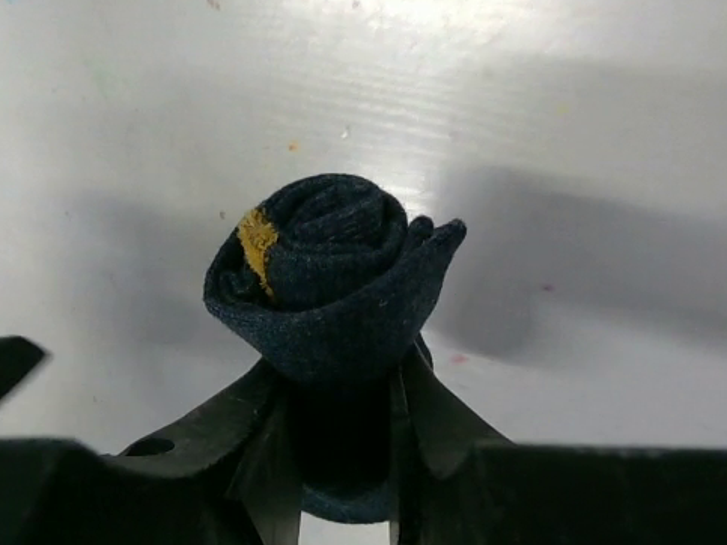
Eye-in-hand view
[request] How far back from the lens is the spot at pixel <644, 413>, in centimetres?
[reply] 18.1
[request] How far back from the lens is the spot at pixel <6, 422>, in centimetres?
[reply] 34.8
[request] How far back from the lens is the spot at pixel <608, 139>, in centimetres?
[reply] 16.1
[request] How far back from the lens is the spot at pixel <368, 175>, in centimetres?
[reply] 19.6
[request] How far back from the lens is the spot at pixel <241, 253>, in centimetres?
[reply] 11.6
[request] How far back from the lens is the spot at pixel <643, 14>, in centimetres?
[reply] 14.8
